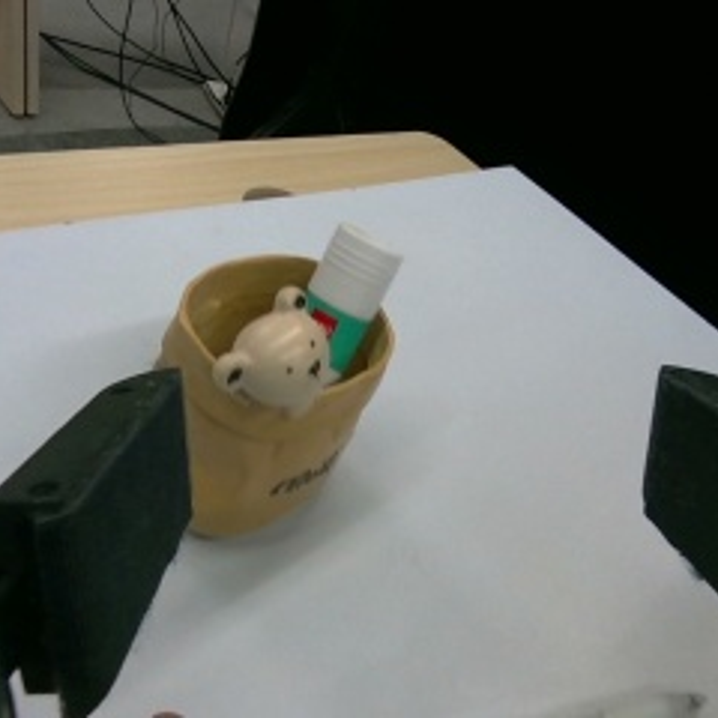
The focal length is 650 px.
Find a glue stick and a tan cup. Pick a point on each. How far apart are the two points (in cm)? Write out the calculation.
Glue stick: pixel (342, 294), depth ≈ 21.7 cm
Tan cup: pixel (273, 405), depth ≈ 18.8 cm
Gap across the image ≈ 4.0 cm
Depth gap = 21.7 − 18.8 = 2.9 cm
Total distance = √(gap across the image² + depth gap²) = √(4.0² + 2.9²) = 4.9 cm
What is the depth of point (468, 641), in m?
0.25
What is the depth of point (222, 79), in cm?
194.8
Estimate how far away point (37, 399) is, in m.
0.26
